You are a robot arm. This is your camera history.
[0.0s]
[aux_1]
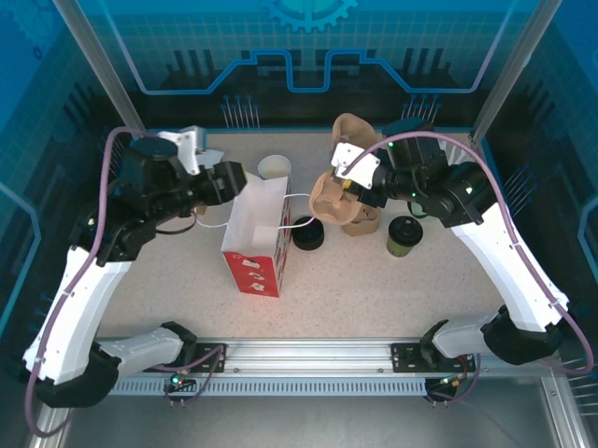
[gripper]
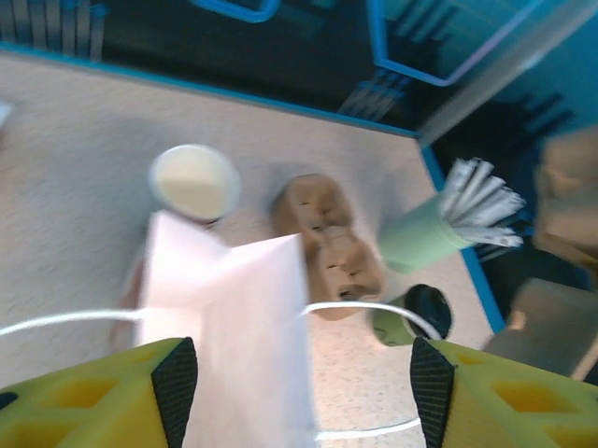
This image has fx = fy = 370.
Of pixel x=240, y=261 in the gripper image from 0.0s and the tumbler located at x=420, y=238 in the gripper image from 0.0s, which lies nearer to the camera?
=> Pixel x=240, y=261 in the gripper image from 0.0s is closest.
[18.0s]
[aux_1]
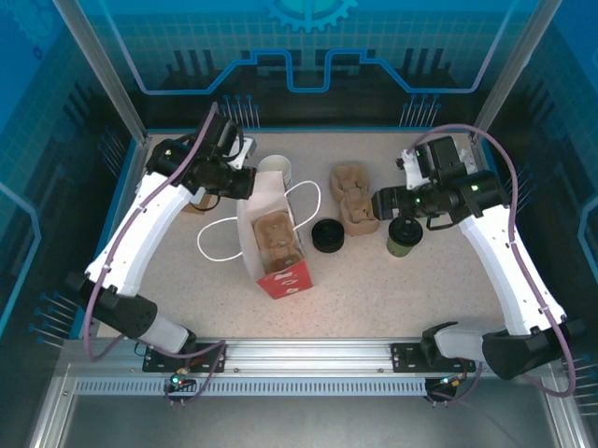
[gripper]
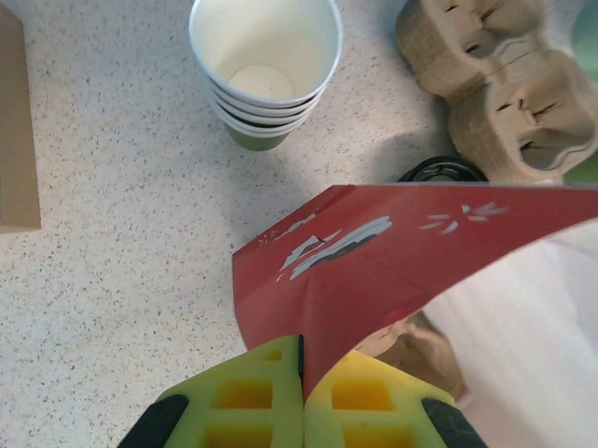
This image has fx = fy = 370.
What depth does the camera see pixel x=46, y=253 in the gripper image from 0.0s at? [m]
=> Estimated at 0.428m.
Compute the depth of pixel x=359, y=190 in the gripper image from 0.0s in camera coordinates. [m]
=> Its depth is about 0.753m.
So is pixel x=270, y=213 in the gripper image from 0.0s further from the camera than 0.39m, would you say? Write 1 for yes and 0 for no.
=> 1
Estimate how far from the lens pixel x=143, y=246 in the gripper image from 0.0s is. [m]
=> Roughly 0.486m.
